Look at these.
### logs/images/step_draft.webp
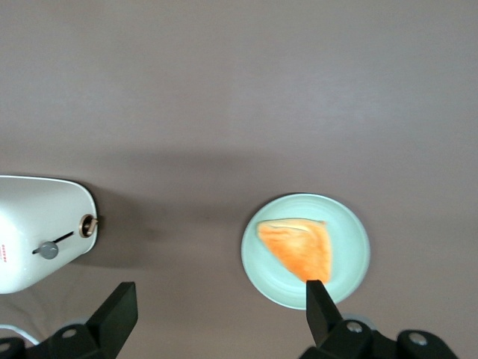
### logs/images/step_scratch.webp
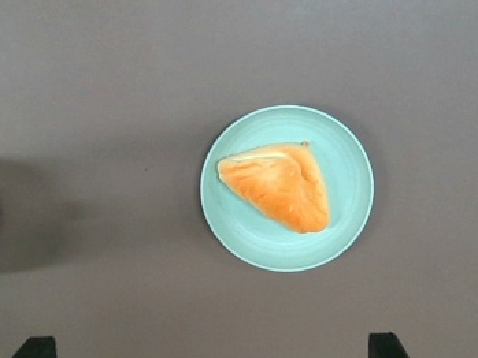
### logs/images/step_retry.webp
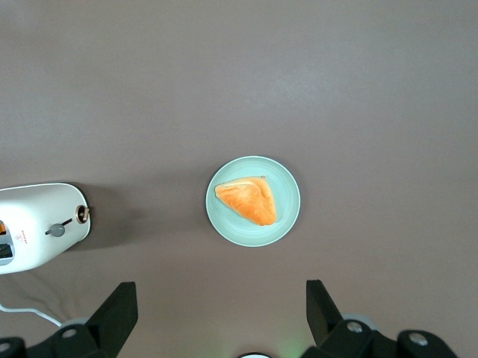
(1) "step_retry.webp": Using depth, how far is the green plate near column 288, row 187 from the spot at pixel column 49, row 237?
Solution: 18.1 inches
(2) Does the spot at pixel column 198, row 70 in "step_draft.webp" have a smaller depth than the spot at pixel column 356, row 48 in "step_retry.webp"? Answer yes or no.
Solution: yes
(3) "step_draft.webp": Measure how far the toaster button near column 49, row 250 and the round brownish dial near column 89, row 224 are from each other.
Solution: 4.0 inches
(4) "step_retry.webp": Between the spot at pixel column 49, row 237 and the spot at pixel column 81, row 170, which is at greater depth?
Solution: the spot at pixel column 81, row 170
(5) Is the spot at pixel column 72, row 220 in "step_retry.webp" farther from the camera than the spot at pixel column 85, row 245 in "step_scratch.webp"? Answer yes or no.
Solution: no
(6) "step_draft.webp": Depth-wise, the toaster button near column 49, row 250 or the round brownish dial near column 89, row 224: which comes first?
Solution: the toaster button
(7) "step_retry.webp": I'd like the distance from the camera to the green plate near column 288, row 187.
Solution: 24.4 inches
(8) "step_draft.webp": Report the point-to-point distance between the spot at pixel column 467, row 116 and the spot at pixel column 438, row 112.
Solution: 1.6 inches
